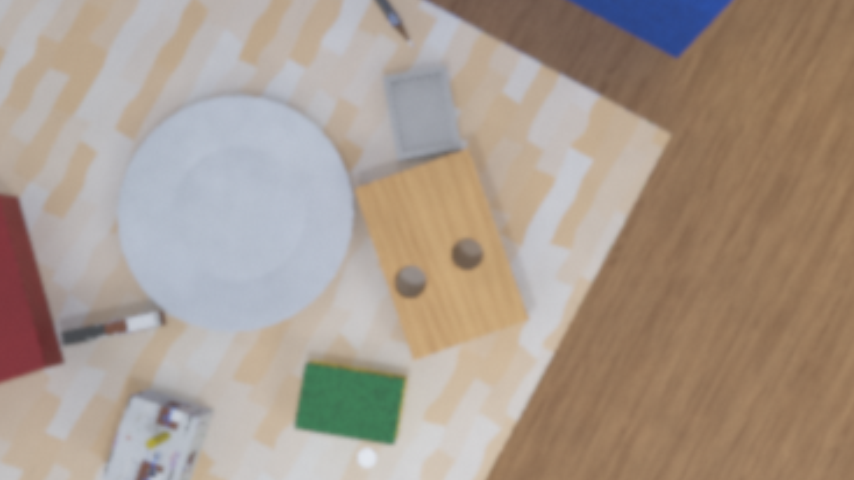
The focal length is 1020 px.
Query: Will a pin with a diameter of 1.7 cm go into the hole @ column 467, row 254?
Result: Yes
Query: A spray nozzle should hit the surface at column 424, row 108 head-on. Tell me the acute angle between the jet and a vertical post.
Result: About 0 deg
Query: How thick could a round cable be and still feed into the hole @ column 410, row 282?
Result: About 3.7 cm
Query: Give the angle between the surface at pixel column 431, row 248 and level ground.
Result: About 0 deg
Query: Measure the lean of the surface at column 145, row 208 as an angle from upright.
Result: About 77 deg
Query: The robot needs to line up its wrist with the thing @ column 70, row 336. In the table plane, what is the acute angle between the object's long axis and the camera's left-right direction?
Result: About 12 deg
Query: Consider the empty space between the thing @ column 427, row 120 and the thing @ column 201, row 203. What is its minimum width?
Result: About 5.9 cm
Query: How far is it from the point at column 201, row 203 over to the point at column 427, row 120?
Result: About 27.7 cm
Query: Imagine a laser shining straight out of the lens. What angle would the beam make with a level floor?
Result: About 87 deg
